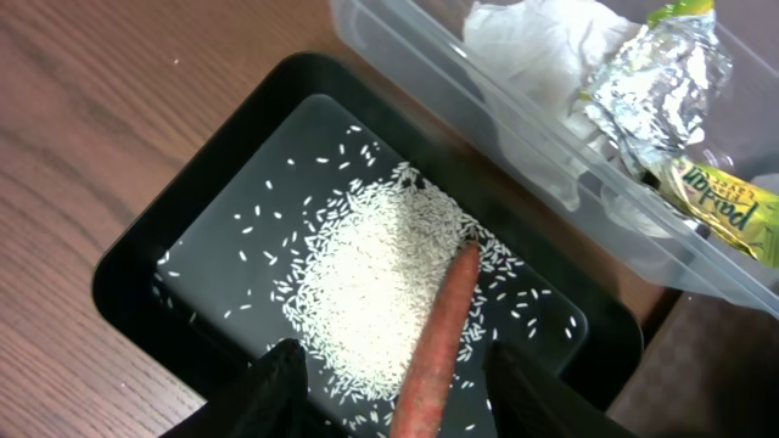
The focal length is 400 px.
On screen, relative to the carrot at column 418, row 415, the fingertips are higher.
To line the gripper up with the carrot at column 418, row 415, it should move 1 in to the right and 5 in down.
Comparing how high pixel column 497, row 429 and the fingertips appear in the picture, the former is lower.
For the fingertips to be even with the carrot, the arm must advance 3 in.
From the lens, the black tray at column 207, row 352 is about 9 in away.
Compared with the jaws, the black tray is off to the left.
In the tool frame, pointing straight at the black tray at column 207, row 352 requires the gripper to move down.
